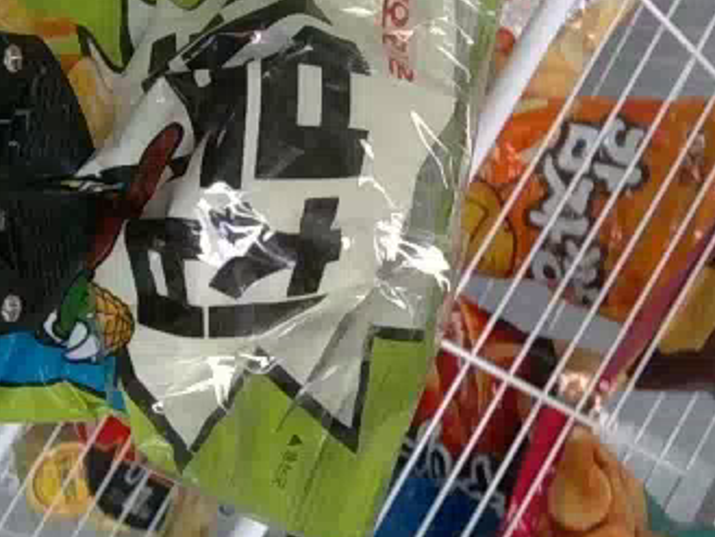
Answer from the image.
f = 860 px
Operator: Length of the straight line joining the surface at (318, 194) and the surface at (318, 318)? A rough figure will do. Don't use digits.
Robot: three centimetres
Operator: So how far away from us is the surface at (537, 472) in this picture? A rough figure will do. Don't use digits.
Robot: forty centimetres
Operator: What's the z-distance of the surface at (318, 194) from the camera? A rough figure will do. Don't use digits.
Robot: nineteen centimetres
